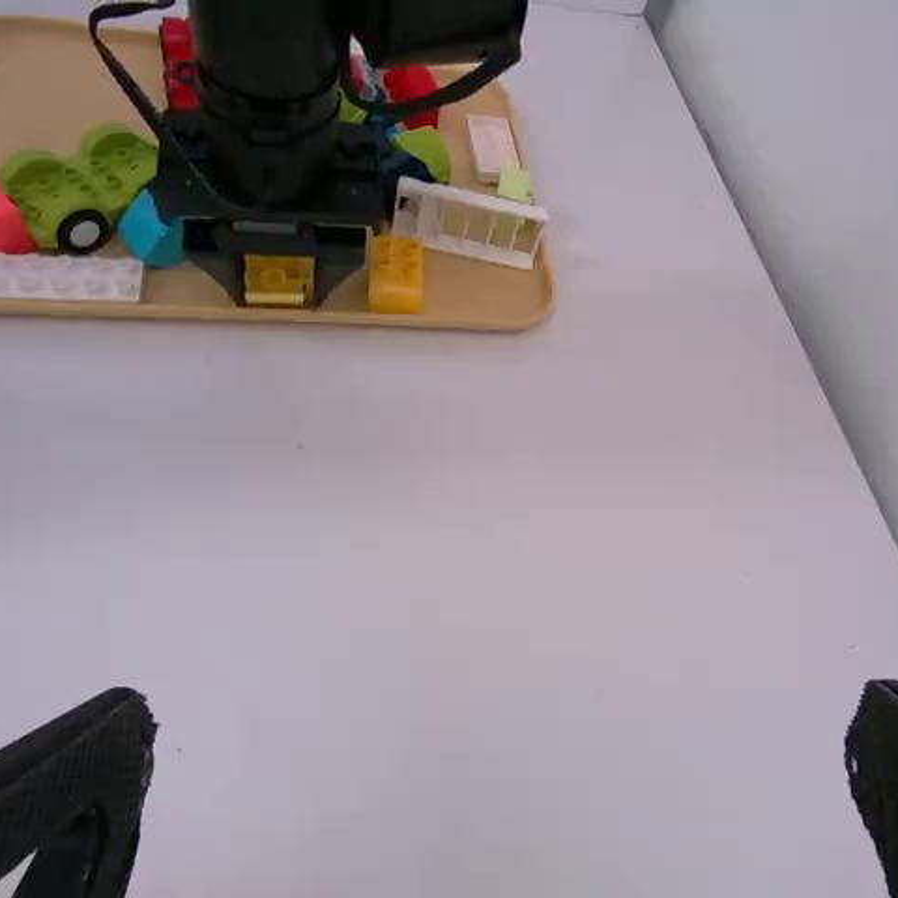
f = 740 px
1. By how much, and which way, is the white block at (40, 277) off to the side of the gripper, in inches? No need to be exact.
10 in left
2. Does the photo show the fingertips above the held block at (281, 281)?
no
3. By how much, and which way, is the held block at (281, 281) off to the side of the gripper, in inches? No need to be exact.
5 in left
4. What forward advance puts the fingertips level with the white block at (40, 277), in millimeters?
326 mm
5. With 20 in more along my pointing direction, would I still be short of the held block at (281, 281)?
no
